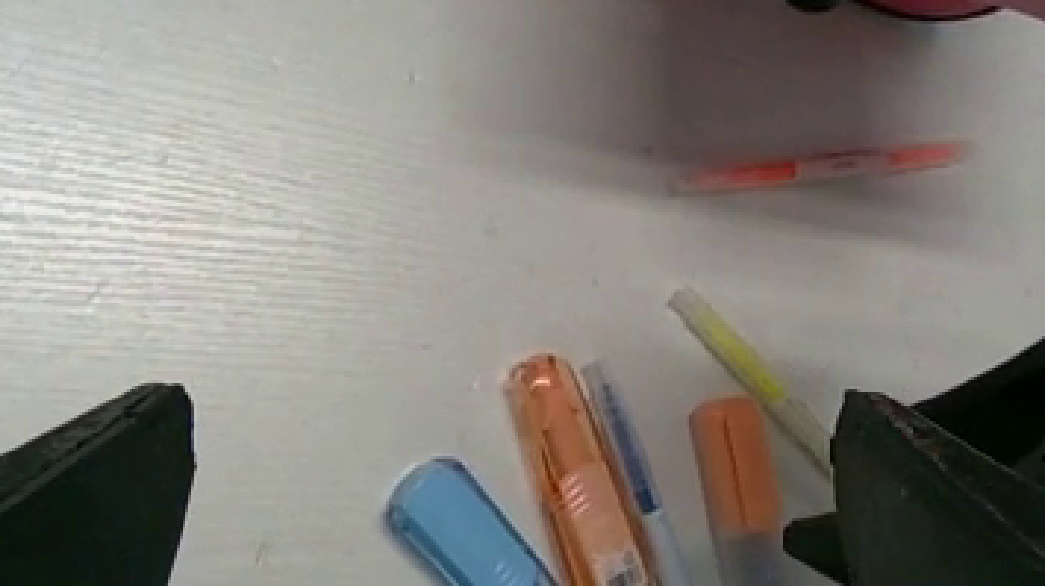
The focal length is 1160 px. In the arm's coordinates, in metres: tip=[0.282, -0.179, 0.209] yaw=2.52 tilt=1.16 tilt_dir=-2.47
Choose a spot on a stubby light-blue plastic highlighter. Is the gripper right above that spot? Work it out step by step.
Stubby light-blue plastic highlighter: pixel (443, 516)
Spot straight below the gripper: (155, 466)
Error right in the picture ≈ 0.080 m
Error up in the picture ≈ -0.013 m
Picture right, in the arm's axes = (cos(yaw), sin(yaw)) = (cos(2.52), sin(2.52)) = (-0.813, 0.582)
Picture up, in the arm's axes = (-sin(yaw), cos(yaw)) = (-0.582, -0.813)
Move = error right · picture right + error up · picture up = 0.080 · (-0.813, 0.582) + (-0.013) · (-0.582, -0.813) = (-0.057, 0.057) m
Target = tip + move = (0.282, -0.179) + (-0.057, 0.057) = (0.225, -0.122) m
Distance to move = √((-0.057)² + 0.057²) = 0.081 m
Lined up (within 0.02 m)? 0.081 ≥ 0.02, so no
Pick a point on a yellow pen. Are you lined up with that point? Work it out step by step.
Yellow pen: pixel (790, 413)
Spot straight below the gripper: (155, 466)
Error right in the picture ≈ 0.218 m
Error up in the picture ≈ 0.023 m
Picture right, in the arm's axes = (cos(yaw), sin(yaw)) = (cos(2.52), sin(2.52)) = (-0.813, 0.582)
Picture up, in the arm's axes = (-sin(yaw), cos(yaw)) = (-0.582, -0.813)
Move = error right · picture right + error up · picture up = 0.218 · (-0.813, 0.582) + 0.023 · (-0.582, -0.813) = (-0.191, 0.108) m
Target = tip + move = (0.282, -0.179) + (-0.191, 0.108) = (0.091, -0.071) m
Distance to move = √((-0.191)² + 0.108²) = 0.219 m
Lined up (within 0.02 m)? 0.219 ≥ 0.02, so no
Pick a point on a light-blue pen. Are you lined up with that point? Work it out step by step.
Light-blue pen: pixel (672, 575)
Spot straight below the gripper: (155, 466)
Error right in the picture ≈ 0.165 m
Error up in the picture ≈ -0.032 m
Picture right, in the arm's axes = (cos(yaw), sin(yaw)) = (cos(2.52), sin(2.52)) = (-0.813, 0.582)
Picture up, in the arm's axes = (-sin(yaw), cos(yaw)) = (-0.582, -0.813)
Move = error right · picture right + error up · picture up = 0.165 · (-0.813, 0.582) + (-0.032) · (-0.582, -0.813) = (-0.116, 0.122) m
Target = tip + move = (0.282, -0.179) + (-0.116, 0.122) = (0.166, -0.057) m
Distance to move = √((-0.116)² + 0.122²) = 0.168 m
Lined up (within 0.02 m)? 0.168 ≥ 0.02, so no
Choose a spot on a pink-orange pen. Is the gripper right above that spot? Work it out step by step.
Pink-orange pen: pixel (881, 157)
Spot straight below the gripper: (155, 466)
Error right in the picture ≈ 0.268 m
Error up in the picture ≈ 0.127 m
Picture right, in the arm's axes = (cos(yaw), sin(yaw)) = (cos(2.52), sin(2.52)) = (-0.813, 0.582)
Picture up, in the arm's axes = (-sin(yaw), cos(yaw)) = (-0.582, -0.813)
Move = error right · picture right + error up · picture up = 0.268 · (-0.813, 0.582) + 0.127 · (-0.582, -0.813) = (-0.292, 0.053) m
Target = tip + move = (0.282, -0.179) + (-0.292, 0.053) = (-0.010, -0.126) m
Distance to move = √((-0.292)² + 0.053²) = 0.297 m
Lined up (within 0.02 m)? 0.297 ≥ 0.02, so no
